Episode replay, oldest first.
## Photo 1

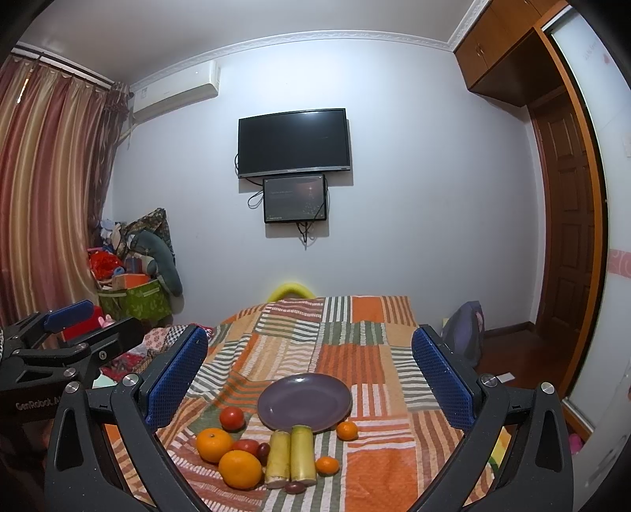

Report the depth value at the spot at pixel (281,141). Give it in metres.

1.43 meters

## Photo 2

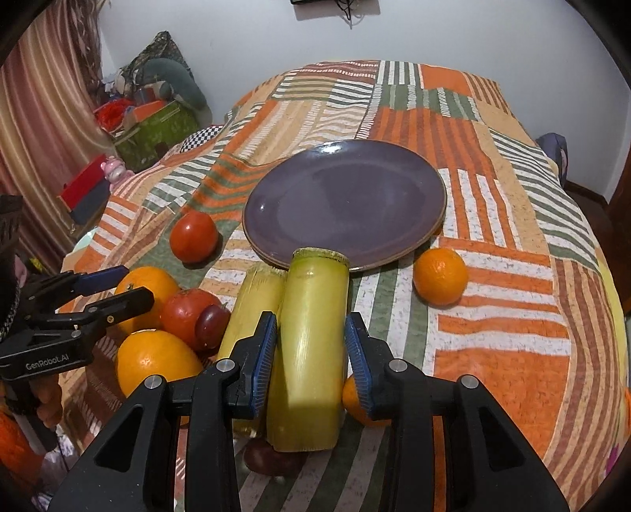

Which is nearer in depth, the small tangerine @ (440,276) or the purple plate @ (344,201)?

the small tangerine

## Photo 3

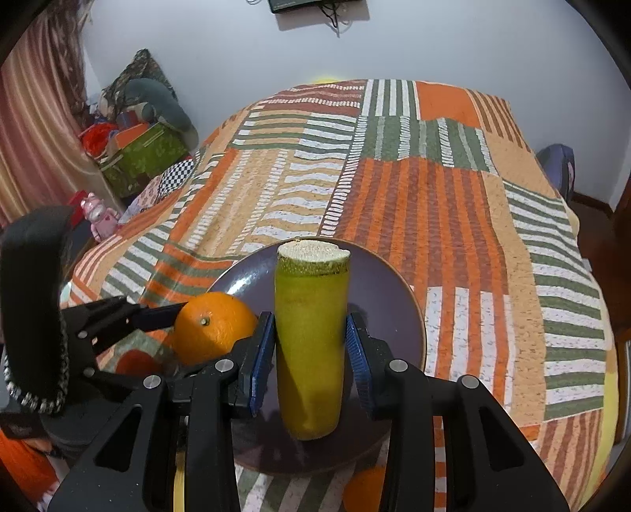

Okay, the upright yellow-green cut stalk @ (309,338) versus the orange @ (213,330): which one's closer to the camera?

the upright yellow-green cut stalk

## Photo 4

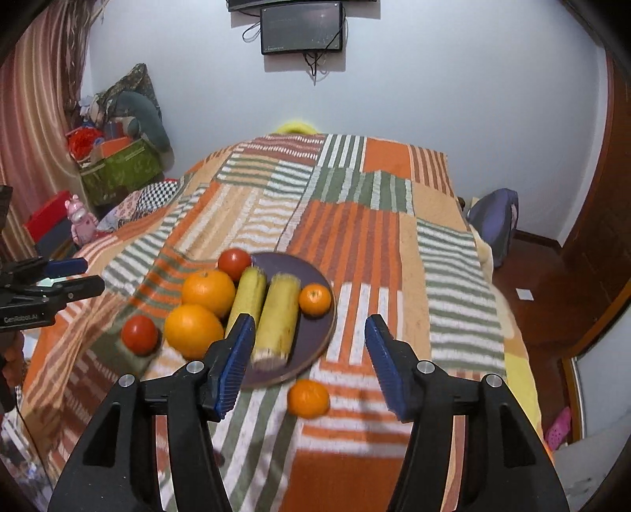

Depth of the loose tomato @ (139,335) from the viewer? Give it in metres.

0.22 meters

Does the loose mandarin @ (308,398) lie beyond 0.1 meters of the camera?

yes

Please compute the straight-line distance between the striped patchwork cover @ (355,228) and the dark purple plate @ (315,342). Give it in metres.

0.22 meters

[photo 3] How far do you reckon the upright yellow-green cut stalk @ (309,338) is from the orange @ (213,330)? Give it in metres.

0.08 meters

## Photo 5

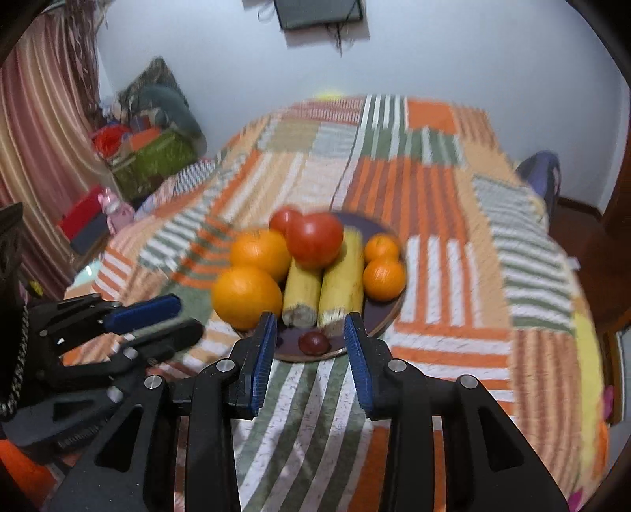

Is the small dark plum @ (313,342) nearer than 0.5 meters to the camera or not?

yes

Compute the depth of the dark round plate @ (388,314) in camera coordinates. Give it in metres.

0.19 meters

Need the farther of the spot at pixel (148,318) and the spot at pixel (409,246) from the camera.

the spot at pixel (409,246)

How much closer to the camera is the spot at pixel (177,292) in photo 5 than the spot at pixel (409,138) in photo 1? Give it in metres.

1.12 meters

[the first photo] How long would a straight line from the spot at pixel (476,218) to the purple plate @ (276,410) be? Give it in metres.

1.75 meters

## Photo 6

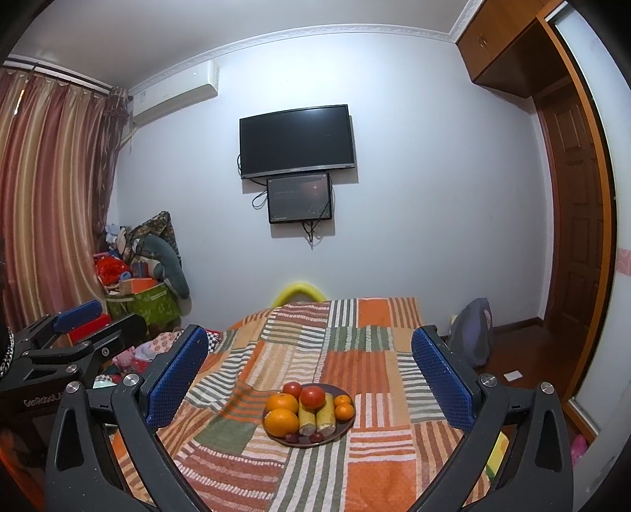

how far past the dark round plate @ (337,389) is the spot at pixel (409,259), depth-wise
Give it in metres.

1.01 meters

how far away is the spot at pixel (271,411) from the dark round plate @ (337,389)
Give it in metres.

0.17 meters

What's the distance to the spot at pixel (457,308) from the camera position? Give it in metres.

1.52 meters

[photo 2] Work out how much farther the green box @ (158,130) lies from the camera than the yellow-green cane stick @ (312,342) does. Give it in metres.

0.97 meters

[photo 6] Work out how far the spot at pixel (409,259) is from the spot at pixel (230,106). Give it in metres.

1.66 meters

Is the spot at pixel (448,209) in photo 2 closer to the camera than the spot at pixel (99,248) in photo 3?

yes

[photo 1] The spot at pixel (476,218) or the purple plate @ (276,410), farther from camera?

the spot at pixel (476,218)

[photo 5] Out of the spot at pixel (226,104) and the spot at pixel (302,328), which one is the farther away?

the spot at pixel (226,104)

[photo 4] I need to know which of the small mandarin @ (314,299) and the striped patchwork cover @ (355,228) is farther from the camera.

the striped patchwork cover

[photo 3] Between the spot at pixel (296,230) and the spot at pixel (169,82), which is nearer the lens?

the spot at pixel (296,230)

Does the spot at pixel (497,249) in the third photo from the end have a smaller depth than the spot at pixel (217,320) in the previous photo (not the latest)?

no

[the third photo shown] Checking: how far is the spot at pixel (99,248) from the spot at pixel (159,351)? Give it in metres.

0.26 meters

